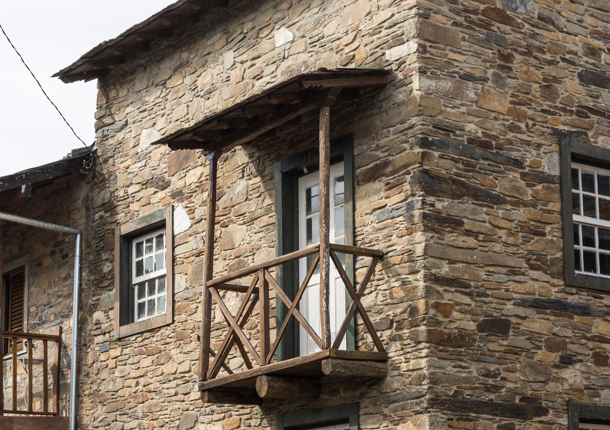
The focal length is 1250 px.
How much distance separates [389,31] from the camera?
37.0 ft

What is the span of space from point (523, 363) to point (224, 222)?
3.56 m

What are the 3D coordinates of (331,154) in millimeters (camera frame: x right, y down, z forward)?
(241, -566, 11717)

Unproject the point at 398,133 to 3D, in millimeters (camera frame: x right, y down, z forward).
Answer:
(814, -705, 10932)

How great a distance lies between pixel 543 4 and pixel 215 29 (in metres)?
3.53

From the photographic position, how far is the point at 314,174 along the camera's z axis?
12.0 metres

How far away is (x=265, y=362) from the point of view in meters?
10.7

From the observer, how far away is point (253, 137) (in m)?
11.8

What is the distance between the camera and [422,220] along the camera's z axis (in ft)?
34.5

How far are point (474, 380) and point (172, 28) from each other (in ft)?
18.5

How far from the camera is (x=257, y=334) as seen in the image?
11759 millimetres

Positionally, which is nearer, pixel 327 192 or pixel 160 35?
pixel 327 192

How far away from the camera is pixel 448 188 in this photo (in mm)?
10756

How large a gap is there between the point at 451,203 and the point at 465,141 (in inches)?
24.4

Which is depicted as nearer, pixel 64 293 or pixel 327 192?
pixel 327 192

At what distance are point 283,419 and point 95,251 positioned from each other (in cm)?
406

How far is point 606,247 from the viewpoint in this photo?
11789mm

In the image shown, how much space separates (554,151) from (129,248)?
5.09m

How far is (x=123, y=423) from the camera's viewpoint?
44.0 ft

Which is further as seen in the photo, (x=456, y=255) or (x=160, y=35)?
(x=160, y=35)

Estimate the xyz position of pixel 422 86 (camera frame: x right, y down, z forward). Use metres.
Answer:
(1.01, -1.10, 10.85)
